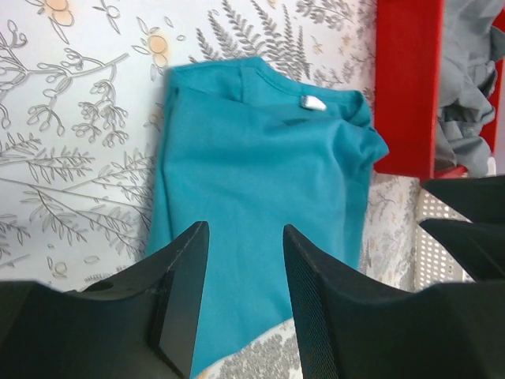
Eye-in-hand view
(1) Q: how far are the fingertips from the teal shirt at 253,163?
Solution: 10 cm.
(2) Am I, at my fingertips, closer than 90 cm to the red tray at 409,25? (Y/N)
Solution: Y.
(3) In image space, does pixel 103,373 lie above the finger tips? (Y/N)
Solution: N.
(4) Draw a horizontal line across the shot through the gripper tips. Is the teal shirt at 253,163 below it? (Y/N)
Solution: N.
